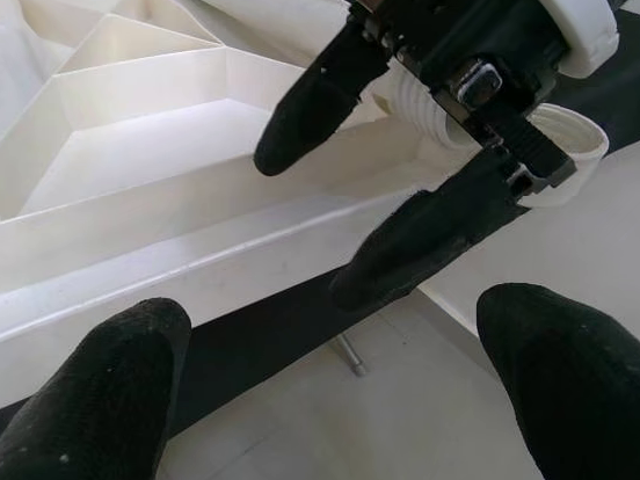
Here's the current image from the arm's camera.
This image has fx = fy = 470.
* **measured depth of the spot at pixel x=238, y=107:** 33.8 centimeters.
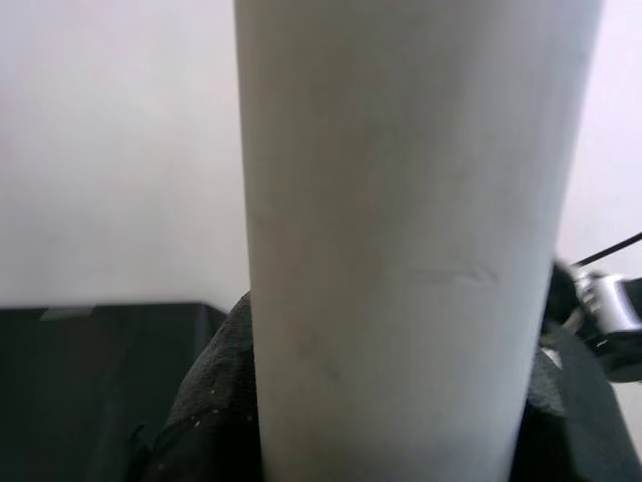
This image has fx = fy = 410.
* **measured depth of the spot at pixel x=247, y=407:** 6.0 centimeters.
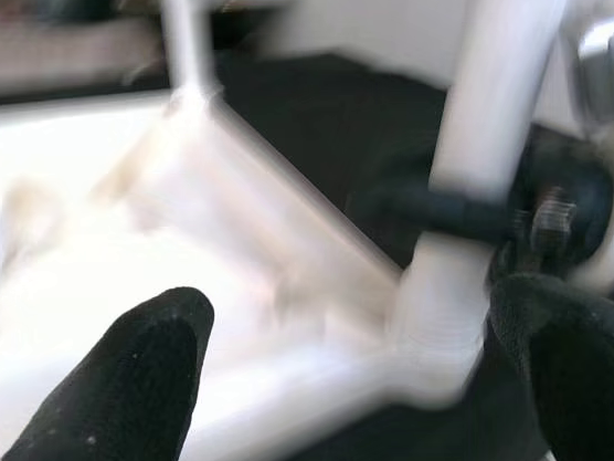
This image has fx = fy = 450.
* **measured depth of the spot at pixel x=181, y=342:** 8.1 centimeters.
